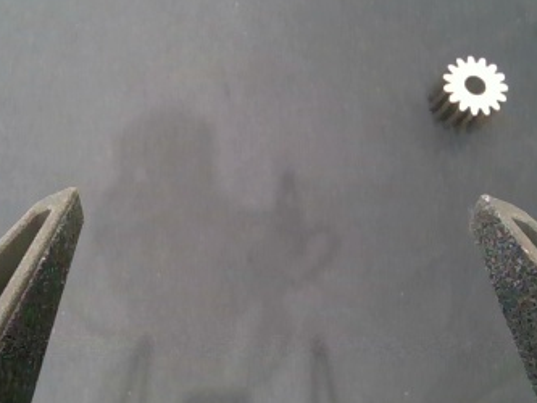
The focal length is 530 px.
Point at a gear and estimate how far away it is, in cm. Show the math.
Pixel: (468, 95)
Edges: (453, 125), (488, 63)
Size in pixels = √((488 - 453)² + (125 - 63)²) = 71 px
Physical size ≈ 4.6 cm
Depth = focal length × physical size / size in pixels = 530 × 4.6 / 71 = 34.3 cm
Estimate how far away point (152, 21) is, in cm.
37.3
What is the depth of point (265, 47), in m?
0.372
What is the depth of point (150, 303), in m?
0.321
